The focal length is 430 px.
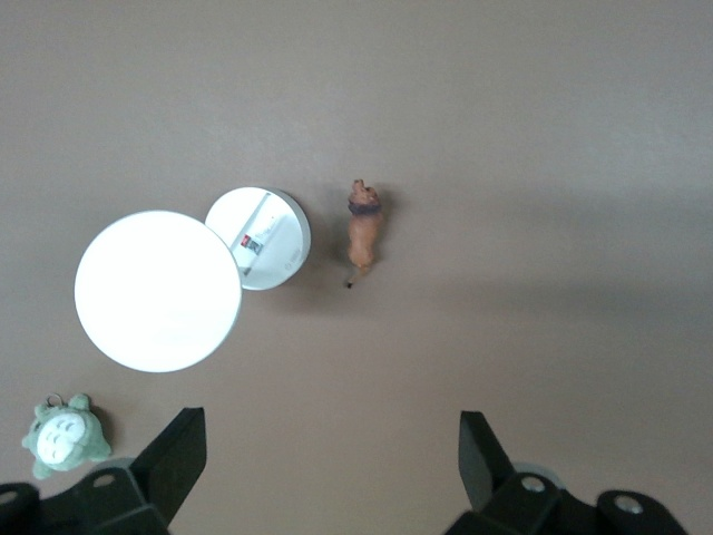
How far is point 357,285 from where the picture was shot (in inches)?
20.54

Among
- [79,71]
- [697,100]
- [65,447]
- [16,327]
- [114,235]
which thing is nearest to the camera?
[114,235]

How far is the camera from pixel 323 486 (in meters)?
0.586

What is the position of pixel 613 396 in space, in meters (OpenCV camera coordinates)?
(0.302, 0.148, 0.511)

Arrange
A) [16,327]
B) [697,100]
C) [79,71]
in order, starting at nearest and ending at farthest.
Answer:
[697,100] → [79,71] → [16,327]

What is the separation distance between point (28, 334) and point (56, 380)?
74 mm

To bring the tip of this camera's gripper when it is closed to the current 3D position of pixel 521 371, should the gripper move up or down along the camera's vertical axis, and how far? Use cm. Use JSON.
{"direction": "down", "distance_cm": 5.7}

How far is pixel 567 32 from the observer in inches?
17.25

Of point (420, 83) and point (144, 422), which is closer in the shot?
point (420, 83)

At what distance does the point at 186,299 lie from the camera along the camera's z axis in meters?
0.313

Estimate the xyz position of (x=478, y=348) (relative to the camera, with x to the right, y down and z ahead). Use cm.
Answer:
(14.3, 9.1, 51.9)

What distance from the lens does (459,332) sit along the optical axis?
518 mm

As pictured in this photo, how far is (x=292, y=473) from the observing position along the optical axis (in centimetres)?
58.8

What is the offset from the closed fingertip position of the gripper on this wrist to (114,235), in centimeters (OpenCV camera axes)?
(-16.5, -8.8, 14.2)

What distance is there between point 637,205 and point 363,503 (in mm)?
501

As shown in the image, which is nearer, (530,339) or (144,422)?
(530,339)

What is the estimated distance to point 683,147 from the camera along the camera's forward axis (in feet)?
1.465

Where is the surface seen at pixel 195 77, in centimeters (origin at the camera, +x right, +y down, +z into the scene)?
(-18.9, -22.4, 49.3)

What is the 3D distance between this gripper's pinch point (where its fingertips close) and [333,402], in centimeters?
40.8

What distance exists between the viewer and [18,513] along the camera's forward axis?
9.3 centimetres

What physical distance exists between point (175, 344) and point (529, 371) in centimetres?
40.1

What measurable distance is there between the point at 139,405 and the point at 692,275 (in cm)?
70.8

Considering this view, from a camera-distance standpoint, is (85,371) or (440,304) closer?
(440,304)

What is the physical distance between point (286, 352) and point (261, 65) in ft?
1.124

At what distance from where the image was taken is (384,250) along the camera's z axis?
1.669 feet

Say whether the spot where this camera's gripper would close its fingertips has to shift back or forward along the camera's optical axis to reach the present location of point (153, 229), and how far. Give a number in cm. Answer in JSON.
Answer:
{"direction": "forward", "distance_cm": 14.5}

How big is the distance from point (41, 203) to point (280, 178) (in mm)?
320
